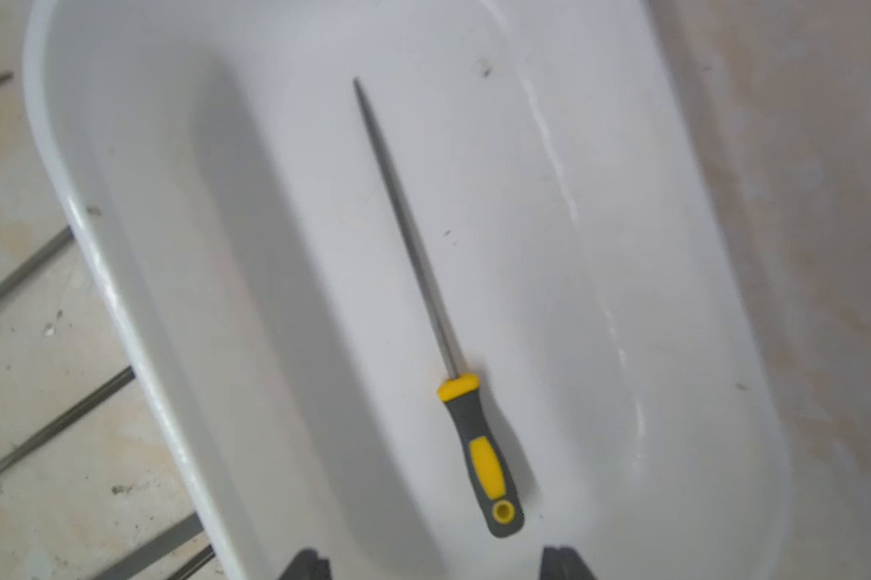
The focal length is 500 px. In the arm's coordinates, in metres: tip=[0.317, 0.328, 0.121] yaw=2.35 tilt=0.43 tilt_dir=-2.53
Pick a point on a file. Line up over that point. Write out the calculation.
File: at (413, 247)
Spot straight below the gripper: (422, 387)
Offset right in the picture ~ -0.004 m
Offset up in the picture ~ 0.052 m
Picture right, in the arm's axes = (cos(yaw), sin(yaw)) = (cos(2.35), sin(2.35)) = (-0.703, 0.711)
Picture up, in the arm's axes = (-sin(yaw), cos(yaw)) = (-0.711, -0.703)
Move = offset right * picture right + offset up * picture up = -0.004 * (-0.703, 0.711) + 0.052 * (-0.711, -0.703) = (-0.034, -0.039) m
Target = tip + move = (0.317, 0.328) + (-0.034, -0.039) = (0.283, 0.289) m
Length of the move = sqrt((-0.034)**2 + (-0.039)**2) = 0.052 m
Lined up before the move (within 0.02 m)? 0.052 >= 0.02, so no
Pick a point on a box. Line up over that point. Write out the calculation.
Box: at (45, 32)
Spot straight below the gripper: (422, 387)
Offset right in the picture ~ -0.101 m
Offset up in the picture ~ 0.104 m
Picture right, in the arm's axes = (cos(yaw), sin(yaw)) = (cos(2.35), sin(2.35)) = (-0.703, 0.711)
Picture up, in the arm's axes = (-sin(yaw), cos(yaw)) = (-0.711, -0.703)
Move = offset right * picture right + offset up * picture up = -0.101 * (-0.703, 0.711) + 0.104 * (-0.711, -0.703) = (-0.003, -0.145) m
Target = tip + move = (0.317, 0.328) + (-0.003, -0.145) = (0.314, 0.183) m
Length of the move = sqrt((-0.003)**2 + (-0.145)**2) = 0.145 m
Lined up before the move (within 0.02 m)? 0.145 >= 0.02, so no
